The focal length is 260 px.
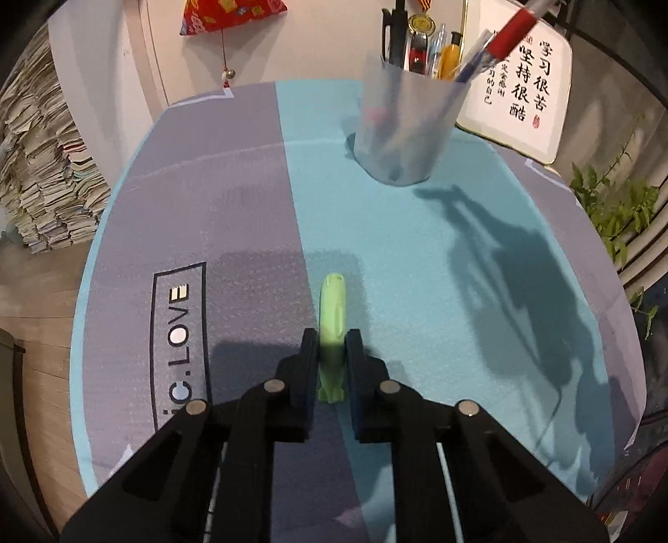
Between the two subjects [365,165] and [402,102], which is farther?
[365,165]

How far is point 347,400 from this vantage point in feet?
0.381

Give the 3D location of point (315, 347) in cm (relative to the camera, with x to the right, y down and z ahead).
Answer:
(-0.9, 3.2, 10.4)

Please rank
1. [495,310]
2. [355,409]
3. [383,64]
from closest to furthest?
[355,409] < [383,64] < [495,310]

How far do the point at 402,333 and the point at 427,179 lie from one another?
0.138 metres

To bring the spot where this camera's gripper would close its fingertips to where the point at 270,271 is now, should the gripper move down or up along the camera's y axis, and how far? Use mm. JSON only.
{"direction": "up", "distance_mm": 35}

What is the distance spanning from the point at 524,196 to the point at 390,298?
0.697 feet

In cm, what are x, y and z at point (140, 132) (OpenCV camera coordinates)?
(-45.4, -32.6, 39.9)

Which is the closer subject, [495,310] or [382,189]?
[495,310]

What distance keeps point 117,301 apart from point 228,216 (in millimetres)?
101

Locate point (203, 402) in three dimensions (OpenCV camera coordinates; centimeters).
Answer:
(-4.2, 4.2, 6.7)

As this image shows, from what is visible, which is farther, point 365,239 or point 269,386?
point 365,239

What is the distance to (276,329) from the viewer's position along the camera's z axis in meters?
0.131

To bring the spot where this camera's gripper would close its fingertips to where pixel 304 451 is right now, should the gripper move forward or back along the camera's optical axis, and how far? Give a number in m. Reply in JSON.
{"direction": "back", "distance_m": 0.030}

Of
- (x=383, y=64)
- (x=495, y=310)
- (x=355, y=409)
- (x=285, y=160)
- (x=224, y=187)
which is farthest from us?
(x=285, y=160)

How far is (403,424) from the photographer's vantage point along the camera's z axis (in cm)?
6.1

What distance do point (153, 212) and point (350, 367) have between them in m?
0.184

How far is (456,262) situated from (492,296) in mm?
36

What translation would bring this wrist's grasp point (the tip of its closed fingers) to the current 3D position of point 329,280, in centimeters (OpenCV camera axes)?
(-0.3, -3.1, 0.4)

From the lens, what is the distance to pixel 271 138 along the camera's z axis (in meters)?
0.213

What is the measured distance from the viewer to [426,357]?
129 mm

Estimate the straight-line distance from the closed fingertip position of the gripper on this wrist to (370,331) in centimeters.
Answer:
2.0

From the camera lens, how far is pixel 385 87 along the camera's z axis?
129mm

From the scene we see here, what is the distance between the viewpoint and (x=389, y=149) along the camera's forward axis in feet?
0.548

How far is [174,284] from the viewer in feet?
0.447

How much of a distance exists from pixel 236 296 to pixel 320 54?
556mm

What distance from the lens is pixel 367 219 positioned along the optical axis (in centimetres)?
17.3
